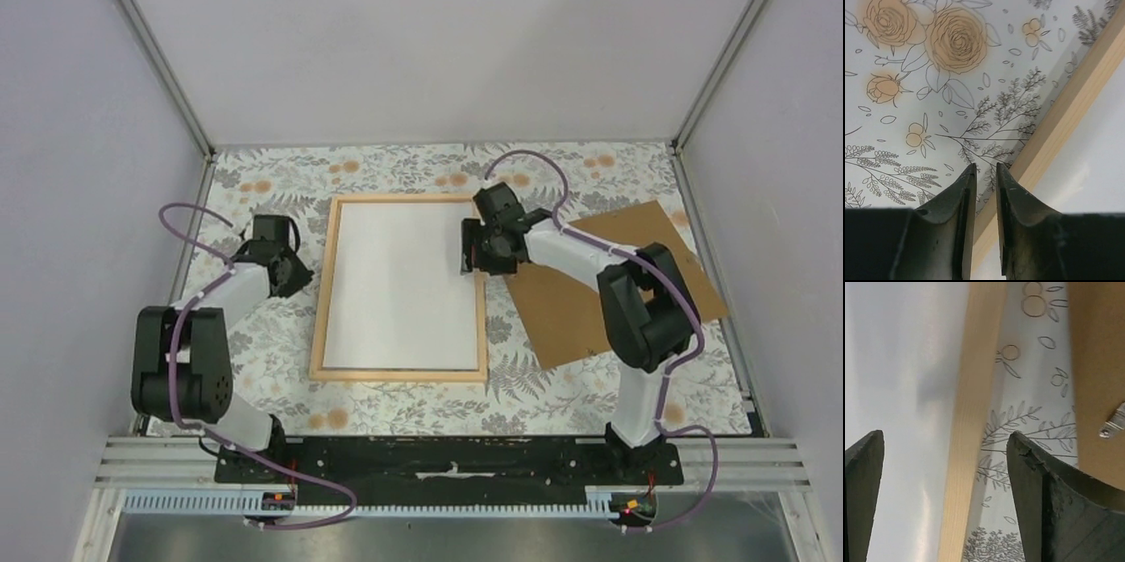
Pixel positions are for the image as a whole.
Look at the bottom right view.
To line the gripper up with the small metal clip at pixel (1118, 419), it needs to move 9 centimetres to the right.
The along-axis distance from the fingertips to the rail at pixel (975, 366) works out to 4 centimetres.
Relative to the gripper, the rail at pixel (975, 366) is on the right.
